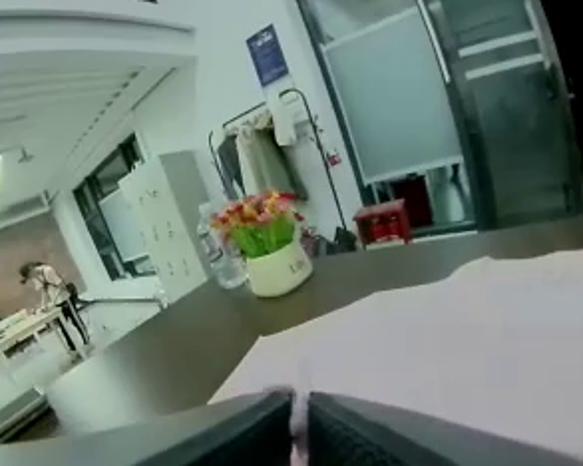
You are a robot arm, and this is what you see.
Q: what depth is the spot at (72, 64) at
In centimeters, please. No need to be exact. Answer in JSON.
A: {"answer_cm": 184}
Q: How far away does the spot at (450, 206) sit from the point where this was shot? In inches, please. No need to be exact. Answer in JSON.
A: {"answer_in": 93}
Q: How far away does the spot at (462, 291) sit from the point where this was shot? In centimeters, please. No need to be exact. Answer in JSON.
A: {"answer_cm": 32}
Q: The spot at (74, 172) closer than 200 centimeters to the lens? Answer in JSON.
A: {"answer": false}
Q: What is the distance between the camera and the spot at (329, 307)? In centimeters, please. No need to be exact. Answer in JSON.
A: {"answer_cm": 43}
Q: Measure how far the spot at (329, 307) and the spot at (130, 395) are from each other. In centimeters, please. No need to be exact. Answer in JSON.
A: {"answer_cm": 31}
